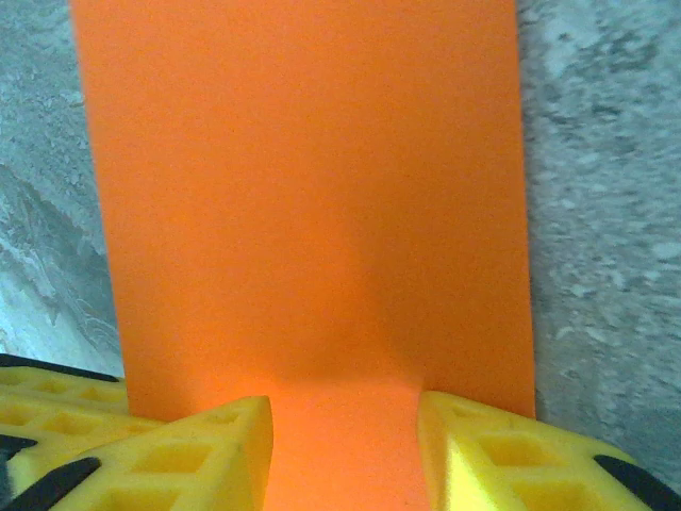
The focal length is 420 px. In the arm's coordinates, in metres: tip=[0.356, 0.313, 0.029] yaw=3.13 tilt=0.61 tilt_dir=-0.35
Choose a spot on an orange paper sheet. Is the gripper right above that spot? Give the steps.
Orange paper sheet: pixel (309, 162)
Where the gripper would land: (358, 401)
Gap right in the image ~ -0.012 m
Gap up in the image ~ 0.055 m
Image right, in the arm's axes = (cos(yaw), sin(yaw)) = (cos(3.13), sin(3.13)) = (-1.000, 0.012)
Image up, in the arm's axes = (-sin(yaw), cos(yaw)) = (-0.012, -1.000)
Move = gap right * image right + gap up * image up = -0.012 * (-1.000, 0.012) + 0.055 * (-0.012, -1.000) = (0.011, -0.055) m
Target = tip + move = (0.356, 0.313) + (0.011, -0.055) = (0.367, 0.258) m
Length of the move = sqrt(0.011**2 + (-0.055)**2) = 0.056 m
Lined up (within 0.02 m)? 0.056 >= 0.02, so no
